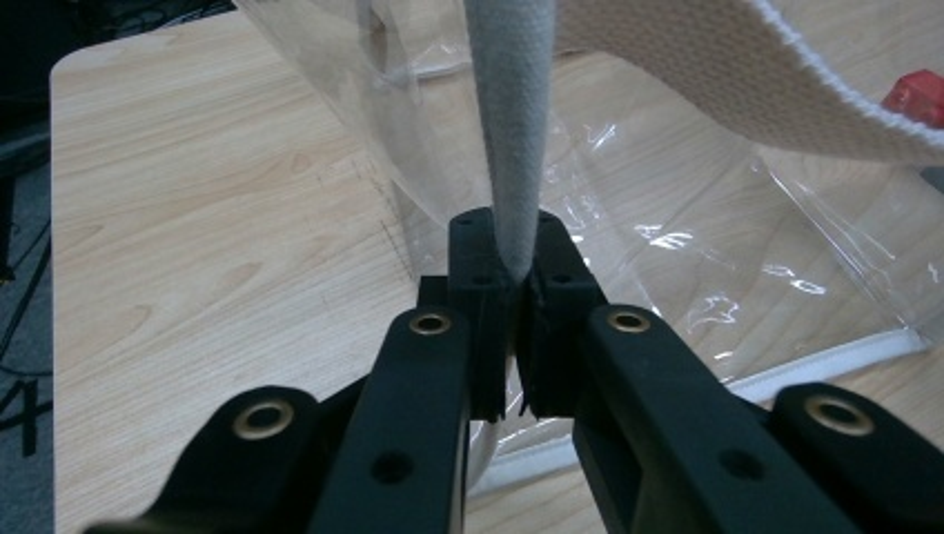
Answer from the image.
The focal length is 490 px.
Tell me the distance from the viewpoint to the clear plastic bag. 223 mm
